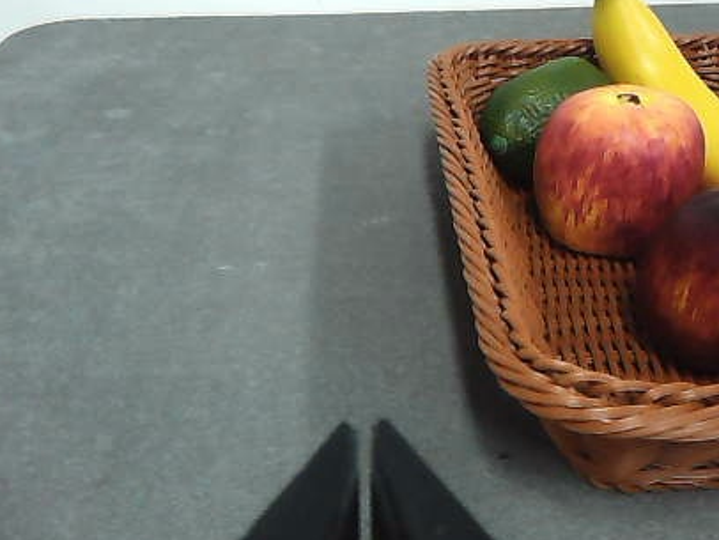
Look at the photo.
In the comparison between the spot at pixel 57,13 and the spot at pixel 409,383, the closer to the camera is the spot at pixel 409,383.
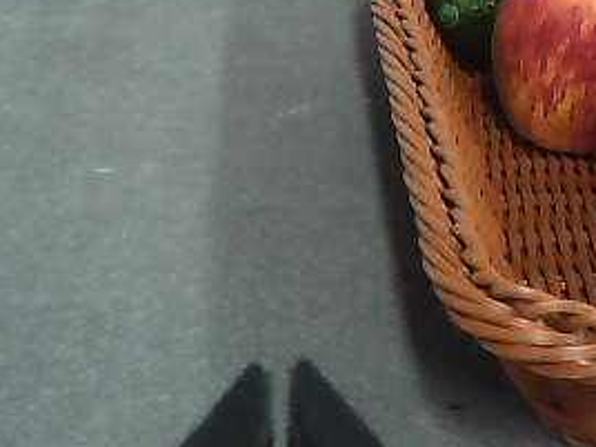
In the comparison between the spot at pixel 1,425 and the spot at pixel 25,194, the closer to the camera is the spot at pixel 1,425.
